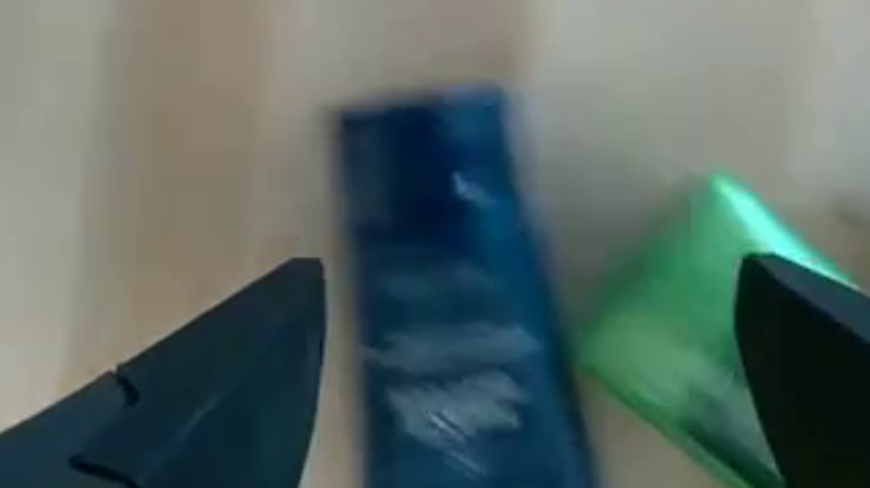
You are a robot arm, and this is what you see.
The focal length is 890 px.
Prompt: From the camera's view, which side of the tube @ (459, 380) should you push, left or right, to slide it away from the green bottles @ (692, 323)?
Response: right

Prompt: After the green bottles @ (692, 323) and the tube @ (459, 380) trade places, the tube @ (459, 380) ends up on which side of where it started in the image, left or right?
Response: right

